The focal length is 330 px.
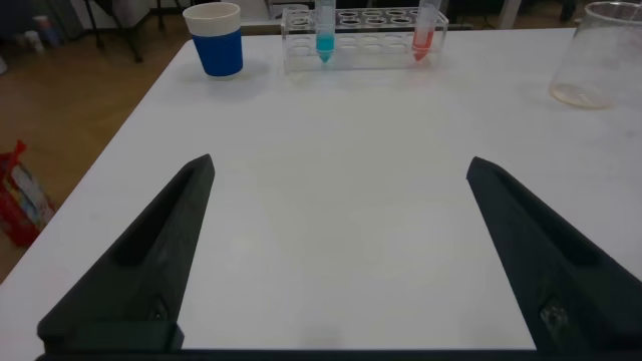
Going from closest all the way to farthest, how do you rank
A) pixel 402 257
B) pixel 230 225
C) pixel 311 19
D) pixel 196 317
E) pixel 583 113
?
pixel 196 317 → pixel 402 257 → pixel 230 225 → pixel 583 113 → pixel 311 19

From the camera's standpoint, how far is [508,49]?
550 mm

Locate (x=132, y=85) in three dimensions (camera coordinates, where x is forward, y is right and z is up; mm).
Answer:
(2032, -1154, 593)

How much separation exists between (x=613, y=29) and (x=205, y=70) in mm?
508

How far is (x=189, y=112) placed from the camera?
42.2 cm

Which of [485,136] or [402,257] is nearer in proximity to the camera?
[402,257]

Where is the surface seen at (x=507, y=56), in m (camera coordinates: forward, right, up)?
(0.530, 0.316, 0.203)

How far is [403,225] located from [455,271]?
0.06m

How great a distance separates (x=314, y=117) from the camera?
0.41 metres

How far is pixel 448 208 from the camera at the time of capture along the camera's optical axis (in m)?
0.30

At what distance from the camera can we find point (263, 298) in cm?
23.9

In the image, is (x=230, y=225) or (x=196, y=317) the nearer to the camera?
(x=196, y=317)

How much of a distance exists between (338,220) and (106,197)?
0.747 ft

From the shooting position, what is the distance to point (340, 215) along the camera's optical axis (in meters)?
0.29

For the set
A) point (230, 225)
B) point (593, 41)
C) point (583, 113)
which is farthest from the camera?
point (583, 113)

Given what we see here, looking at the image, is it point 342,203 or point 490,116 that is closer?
point 342,203

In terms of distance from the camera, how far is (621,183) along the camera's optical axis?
31.5 centimetres

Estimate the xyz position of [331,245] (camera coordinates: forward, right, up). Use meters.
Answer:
(0.272, 0.013, -0.055)

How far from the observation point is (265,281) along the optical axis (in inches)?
9.80

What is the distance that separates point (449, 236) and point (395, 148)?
0.398 ft

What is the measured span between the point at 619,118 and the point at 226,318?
49.9 cm

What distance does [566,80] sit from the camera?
40.7 centimetres

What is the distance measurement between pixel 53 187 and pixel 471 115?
1643mm
